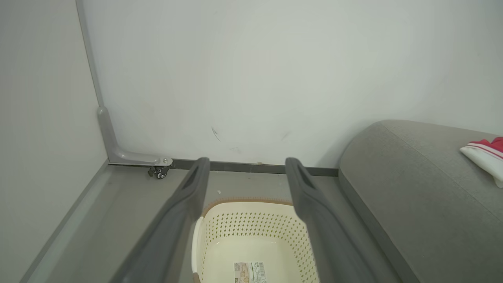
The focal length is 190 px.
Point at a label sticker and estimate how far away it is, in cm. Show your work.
Pixel: (248, 270)
Edge pixels: (234, 272), (265, 272)
Size in the image = 265 − 234 = 31 px
True size ≈ 7.8 cm
Depth = focal length × true size / size in the image = 190 × 7.8 / 31 = 47.8 cm
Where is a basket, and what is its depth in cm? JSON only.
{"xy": [250, 240], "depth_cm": 54.4}
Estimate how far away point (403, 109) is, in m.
0.697
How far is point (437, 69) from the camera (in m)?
0.615
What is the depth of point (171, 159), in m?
0.681
